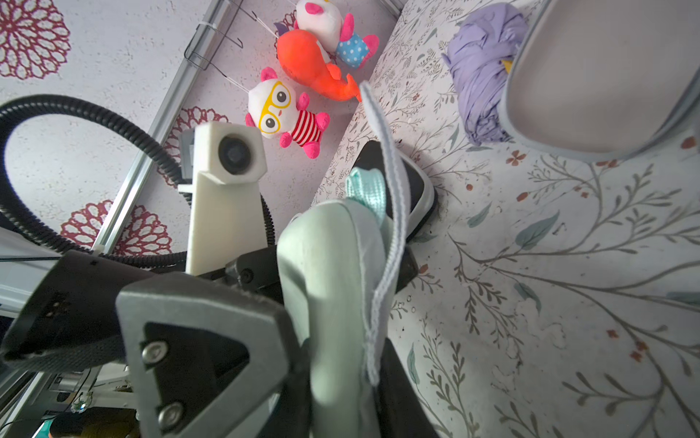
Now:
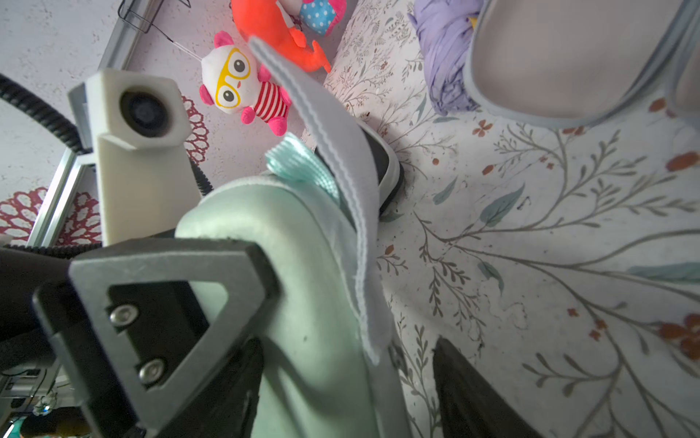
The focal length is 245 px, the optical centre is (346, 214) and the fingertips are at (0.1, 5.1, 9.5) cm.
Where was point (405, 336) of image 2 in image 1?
[441, 352]
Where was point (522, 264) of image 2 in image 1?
[560, 286]
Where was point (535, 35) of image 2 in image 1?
[567, 76]
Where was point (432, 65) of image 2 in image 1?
[467, 102]
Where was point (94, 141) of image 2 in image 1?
[195, 176]
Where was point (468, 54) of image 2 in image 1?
[503, 92]
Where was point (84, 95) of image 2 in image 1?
[192, 139]
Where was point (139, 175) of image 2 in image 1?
[222, 205]
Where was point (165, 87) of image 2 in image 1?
[252, 134]
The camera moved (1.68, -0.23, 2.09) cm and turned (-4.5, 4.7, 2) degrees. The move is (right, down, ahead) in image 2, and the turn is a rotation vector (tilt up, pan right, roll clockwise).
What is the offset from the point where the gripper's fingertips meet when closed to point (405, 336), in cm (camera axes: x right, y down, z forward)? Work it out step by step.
Match in image 1: (441, 352)
Lens distortion: small
Corrected for the turn = (441, 352) rotated by (4.5, -4.7, -2) degrees = (419, 322)
Disparity in x = 419 − 405 = 14 px
Pixels from centre = 419 − 346 = 73 px
Depth = (focal length × move right − pixels from centre × move ahead) ÷ disparity = (245 × 1.68 − 73 × 2.09) ÷ 14 = (411.6 − 152.57) ÷ 14 = 259.03 ÷ 14 = 18.5 cm
Right of the camera ≈ 4.4 cm
Down from the camera ≈ 8.6 cm
Offset = (right, down, depth) − fingertips = (4.4, 8.6, 18.5) − (0.1, 5.1, 9.5) = (4.3, 3.5, 9.0) cm
If I closed now, would that point be between the fingertips? no
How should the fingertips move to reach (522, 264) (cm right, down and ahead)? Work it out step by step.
Match in image 1: (560, 286)
Lens distortion: small
Corrected for the turn = (560, 286) rotated by (4.5, -4.7, -2) degrees = (525, 255)
Disparity in y = 255 − 264 = -9 px, too small to triangulate
Depth ≈ 14.0 cm
Right of the camera ≈ 10.1 cm
Down from the camera ≈ 2.6 cm
Offset = (right, down, depth) − fingertips = (10.1, 2.6, 14.0) − (0.1, 5.1, 9.5) = (10.0, -2.5, 4.5) cm
If I closed now, would that point be between the fingertips? no
